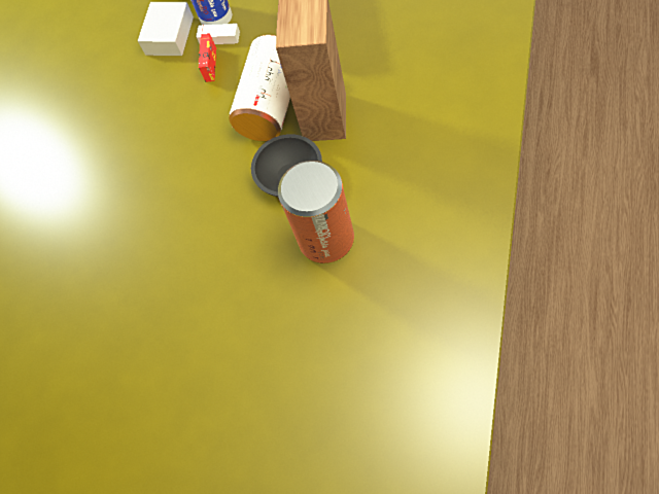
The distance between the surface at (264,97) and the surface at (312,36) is 13.6 centimeters.
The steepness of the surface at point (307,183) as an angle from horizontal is 0°.
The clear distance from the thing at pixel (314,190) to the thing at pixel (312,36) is 10.6 centimeters.
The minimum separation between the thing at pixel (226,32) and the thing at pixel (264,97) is 5.8 centimeters.
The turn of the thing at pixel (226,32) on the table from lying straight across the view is 4°.
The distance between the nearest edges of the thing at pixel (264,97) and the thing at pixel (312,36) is 1.1 centimeters.
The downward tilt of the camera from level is 63°.
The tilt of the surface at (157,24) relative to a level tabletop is 0°.
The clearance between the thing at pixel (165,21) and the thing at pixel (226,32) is 2.1 centimeters.
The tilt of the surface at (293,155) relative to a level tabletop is 33°.
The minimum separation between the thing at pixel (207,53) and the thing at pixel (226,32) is 0.7 centimeters.
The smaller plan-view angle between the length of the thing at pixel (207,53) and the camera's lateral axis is 88°.
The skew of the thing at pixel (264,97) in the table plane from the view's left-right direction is 78°.
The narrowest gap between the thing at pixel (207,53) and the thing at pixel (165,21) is 3.5 centimeters.
